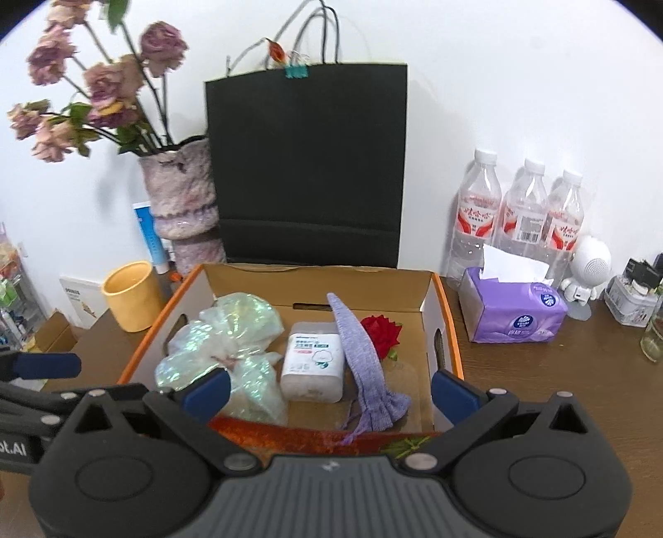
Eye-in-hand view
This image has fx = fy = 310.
From the viewpoint of this shot, is the purple pouch at pixel [361, 360] under 69 centimetres away? Write 1 for yes and 0 for no. 1
How far does the point at [514, 351] lie from the point of view of this shot in cm? Round it. 36 centimetres.
which is nearer, the point at [178, 111] or the point at [291, 60] The point at [291, 60].
Guess how far the cardboard box at pixel [431, 289] is from the lens. In cm, please. Round it. 38 centimetres.
Range to the point at [374, 341] in cm? Round it. 35 centimetres.
Estimate the camera's range to the point at [347, 252]. In cm, please. Round it. 39 centimetres.
What's the distance between the purple pouch at pixel [361, 360] and the cardboard box at pixel [431, 289] in cm? Round it. 15 centimetres.
